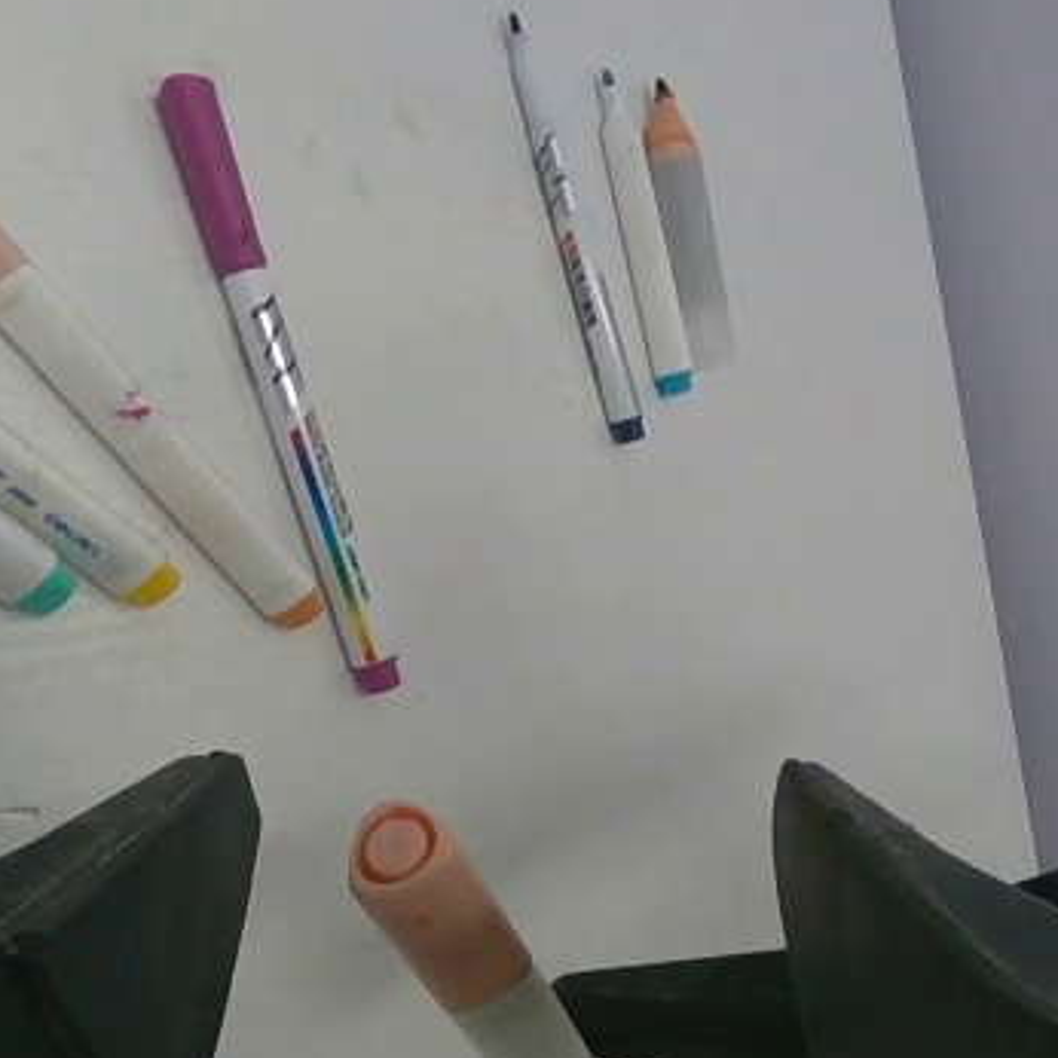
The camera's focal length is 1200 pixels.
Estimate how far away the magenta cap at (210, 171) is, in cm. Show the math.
Physical span ≈ 4.2 cm
Edge pixels: (179, 73), (243, 271)
Span in pixels = √((243 - 179)² + (271 - 73)²) = 208 px
Depth = focal length × physical span / span in pixels = 1200 × 4.2 / 208 = 24.2 cm
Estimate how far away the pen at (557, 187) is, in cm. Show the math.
Physical span ≈ 13.4 cm
Edge pixels: (508, 18), (631, 440)
Span in pixels = √((631 - 508)² + (440 - 18)²) = 440 px
Depth = focal length × physical span / span in pixels = 1200 × 13.4 / 440 = 36.5 cm
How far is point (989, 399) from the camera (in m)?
0.724
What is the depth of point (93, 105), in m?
0.244
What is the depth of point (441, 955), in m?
0.138
